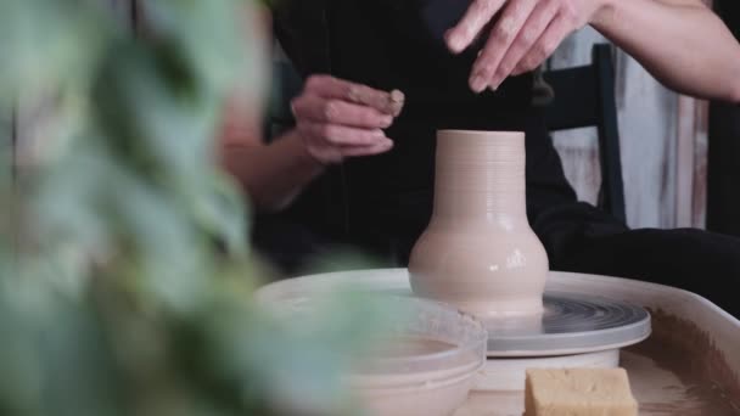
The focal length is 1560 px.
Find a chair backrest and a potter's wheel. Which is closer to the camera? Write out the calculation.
Chair backrest: pixel (592, 111), depth: about 226.9 cm
Potter's wheel: pixel (509, 331), depth: about 129.5 cm
Comparison: 129.5 < 226.9
Closer to the camera: potter's wheel
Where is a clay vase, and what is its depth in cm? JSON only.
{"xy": [480, 230], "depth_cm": 133.8}
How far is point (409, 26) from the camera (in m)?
1.96
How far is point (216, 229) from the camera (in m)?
0.73
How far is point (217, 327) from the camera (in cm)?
71.7
